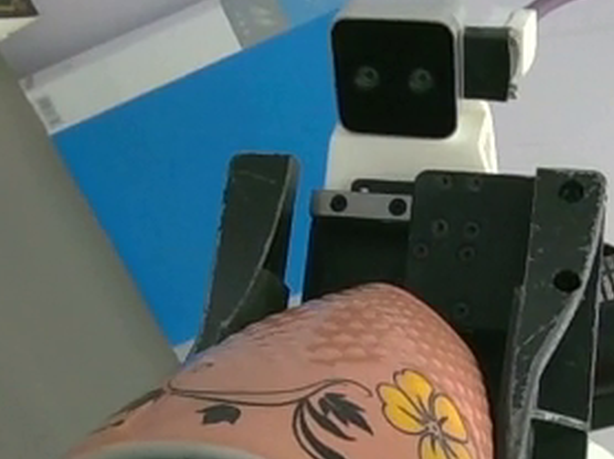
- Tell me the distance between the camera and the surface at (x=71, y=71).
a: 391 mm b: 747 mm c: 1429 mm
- b
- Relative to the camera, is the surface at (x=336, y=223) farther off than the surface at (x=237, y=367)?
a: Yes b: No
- a
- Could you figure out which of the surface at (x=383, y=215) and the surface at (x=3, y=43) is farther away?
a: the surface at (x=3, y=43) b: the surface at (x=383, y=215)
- a
